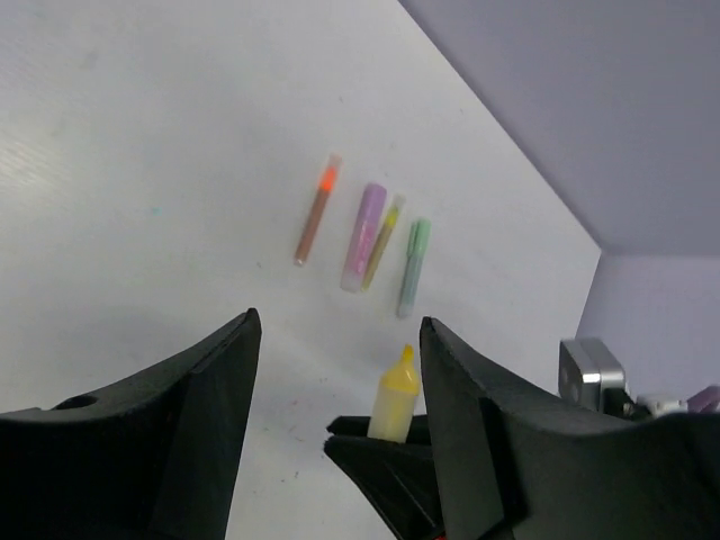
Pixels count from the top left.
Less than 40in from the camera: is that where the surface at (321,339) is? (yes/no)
Yes.
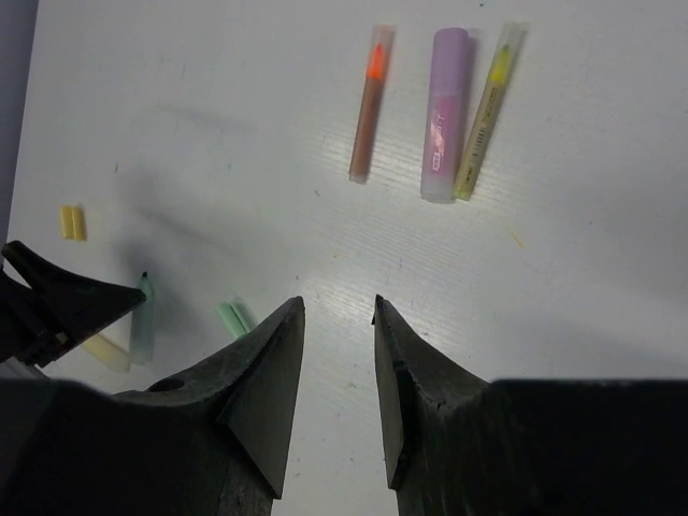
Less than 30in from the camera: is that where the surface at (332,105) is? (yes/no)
Yes.
